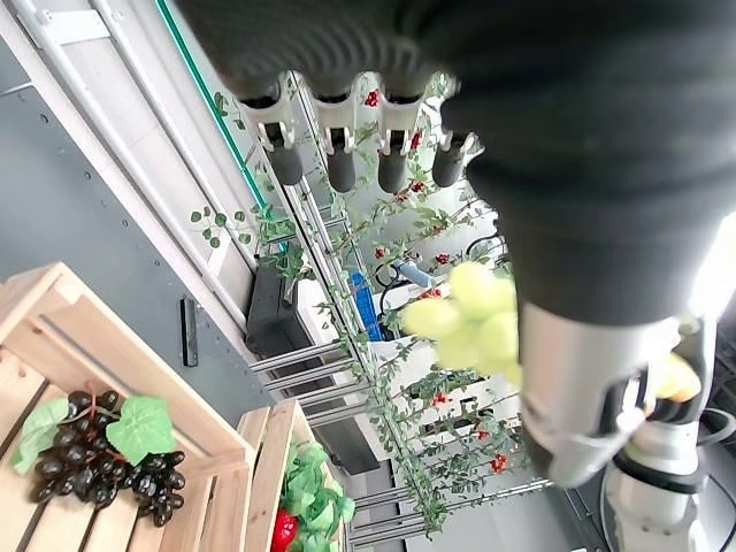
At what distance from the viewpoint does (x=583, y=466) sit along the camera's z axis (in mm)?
86

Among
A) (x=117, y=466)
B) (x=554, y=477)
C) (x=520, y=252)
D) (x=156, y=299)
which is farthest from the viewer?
(x=156, y=299)

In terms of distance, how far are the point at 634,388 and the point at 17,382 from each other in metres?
0.525

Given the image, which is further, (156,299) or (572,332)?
(156,299)

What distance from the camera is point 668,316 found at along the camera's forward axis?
0.061 meters

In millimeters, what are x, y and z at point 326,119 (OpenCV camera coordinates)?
(-21, -74, 149)

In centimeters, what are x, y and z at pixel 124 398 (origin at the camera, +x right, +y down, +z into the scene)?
(-31.1, 12.6, 44.7)

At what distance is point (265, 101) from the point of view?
0.393 ft

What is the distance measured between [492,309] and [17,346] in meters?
0.482

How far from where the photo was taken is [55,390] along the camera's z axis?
0.409m

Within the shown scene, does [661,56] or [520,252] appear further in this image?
[520,252]

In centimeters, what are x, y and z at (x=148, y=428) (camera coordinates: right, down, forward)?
(-27.2, 15.8, 43.3)

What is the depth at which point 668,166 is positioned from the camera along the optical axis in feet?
0.155

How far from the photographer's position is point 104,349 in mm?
411

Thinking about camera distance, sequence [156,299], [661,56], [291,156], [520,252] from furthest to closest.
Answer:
[156,299] → [291,156] → [520,252] → [661,56]

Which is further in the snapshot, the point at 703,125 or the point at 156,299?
the point at 156,299

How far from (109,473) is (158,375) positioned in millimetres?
115

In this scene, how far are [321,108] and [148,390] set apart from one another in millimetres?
465

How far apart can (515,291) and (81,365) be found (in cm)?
50.2

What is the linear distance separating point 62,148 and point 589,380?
2.536 feet

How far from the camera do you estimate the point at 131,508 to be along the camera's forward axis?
1.490 feet

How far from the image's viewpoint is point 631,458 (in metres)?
0.273

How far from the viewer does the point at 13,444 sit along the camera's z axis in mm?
346
